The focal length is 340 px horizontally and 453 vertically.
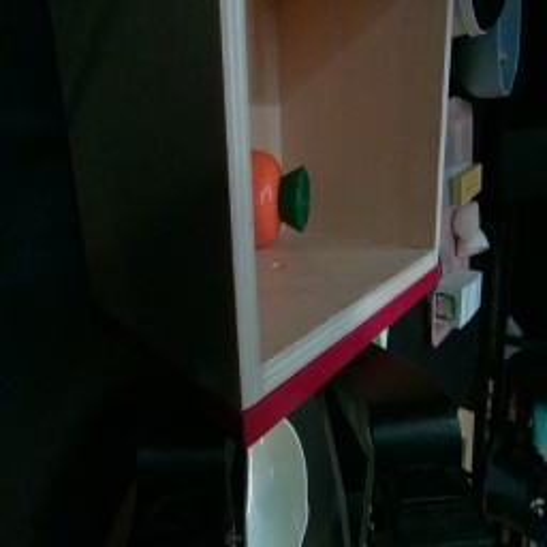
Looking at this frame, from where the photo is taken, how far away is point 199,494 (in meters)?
0.07

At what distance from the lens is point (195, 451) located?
0.228ft

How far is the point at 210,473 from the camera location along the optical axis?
0.07 meters

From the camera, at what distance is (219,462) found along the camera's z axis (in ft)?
0.23
